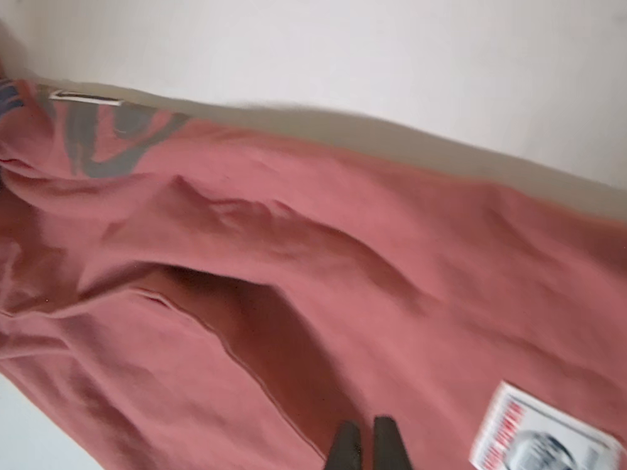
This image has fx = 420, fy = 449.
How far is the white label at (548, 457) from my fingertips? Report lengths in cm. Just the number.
8.5
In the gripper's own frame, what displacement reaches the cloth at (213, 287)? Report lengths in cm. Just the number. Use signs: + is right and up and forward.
-6.8, -3.5, 9.9
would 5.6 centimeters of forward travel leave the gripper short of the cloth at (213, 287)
Yep
